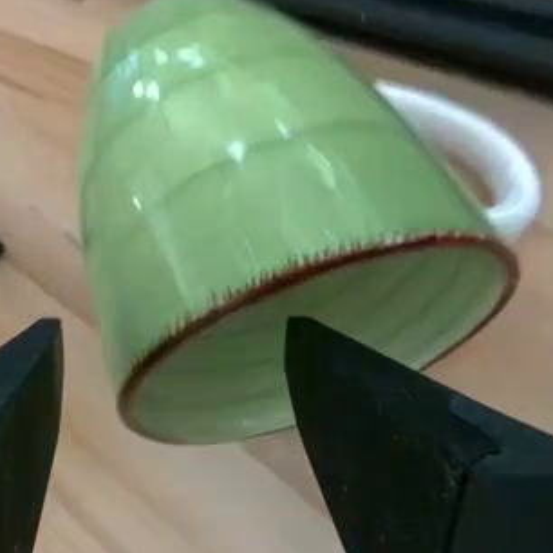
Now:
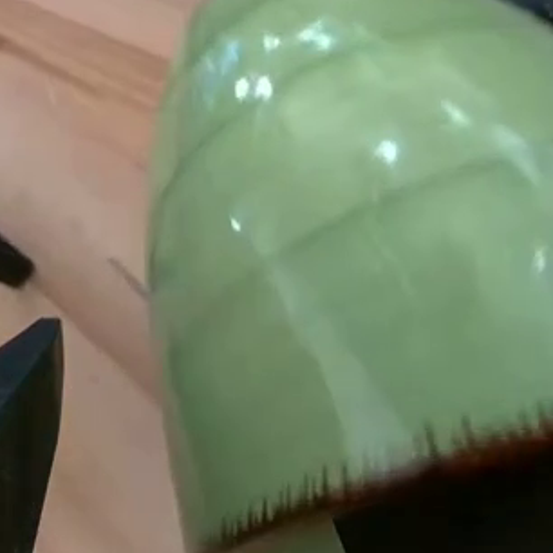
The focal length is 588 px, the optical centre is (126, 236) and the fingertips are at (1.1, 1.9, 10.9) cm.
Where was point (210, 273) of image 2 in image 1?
[117, 224]
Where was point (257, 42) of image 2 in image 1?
[152, 58]
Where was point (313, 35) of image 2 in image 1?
[190, 56]
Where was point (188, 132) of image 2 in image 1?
[103, 127]
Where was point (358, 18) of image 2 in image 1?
[220, 46]
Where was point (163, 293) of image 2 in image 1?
[93, 246]
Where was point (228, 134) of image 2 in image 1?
[130, 127]
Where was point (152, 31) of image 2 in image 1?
[82, 41]
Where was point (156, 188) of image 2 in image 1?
[82, 170]
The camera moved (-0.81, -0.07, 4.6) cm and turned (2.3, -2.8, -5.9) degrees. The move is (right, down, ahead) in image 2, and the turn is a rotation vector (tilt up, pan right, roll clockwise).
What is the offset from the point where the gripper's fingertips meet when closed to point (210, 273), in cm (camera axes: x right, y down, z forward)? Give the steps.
Same point in image 1: (117, 224)
Lens distortion: small
Without the rotation = (117, 224) rotated by (-2.3, 2.8, 5.9) degrees = (146, 248)
Parallax in x = 146 - 210 = -64 px
Pixels from centre = 146 - 126 = 20 px
Depth = (focal length · move right - pixels from centre · move ahead) / parallax = (588 · (-0.81) - 20 · 4.6) / (-64) = (-476.28 - 92) / (-64) = -568.28 / (-64) = 8.9 cm
Right of the camera = (x - centre x) · depth / focal length = (210 - 126) · 8.9 / 588 = 1.3 cm
Down from the camera = (y - centre y) · depth / focal length = (273 - 236) · 8.9 / 588 = 0.6 cm
From the fingertips = (right, down, depth) - fingertips = (1.3, 0.6, 8.9) - (1.1, 1.9, 10.9) = (0.2, -1.3, -2.0) cm
Is that point where the fingertips would close? no
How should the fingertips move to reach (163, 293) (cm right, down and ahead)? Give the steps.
Same point in image 1: (93, 246)
Lens distortion: small
Without the rotation = (93, 246) rotated by (-2.3, 2.8, 5.9) degrees = (120, 268)
Parallax in x = 120 - 163 = -43 px
Pixels from centre = 120 - 126 = -6 px
Depth = (focal length · move right - pixels from centre · move ahead) / parallax = (588 · (-0.81) - (-6) · 4.6) / (-43) = (-476.28 - (-27.6)) / (-43) = -448.68 / (-43) = 10.4 cm
Right of the camera = (x - centre x) · depth / focal length = (163 - 126) · 10.4 / 588 = 0.7 cm
Down from the camera = (y - centre y) · depth / focal length = (293 - 236) · 10.4 / 588 = 1.0 cm
From the fingertips = (right, down, depth) - fingertips = (0.7, 1.0, 10.4) - (1.1, 1.9, 10.9) = (-0.4, -0.9, -0.5) cm
Is that point where the fingertips would close? yes
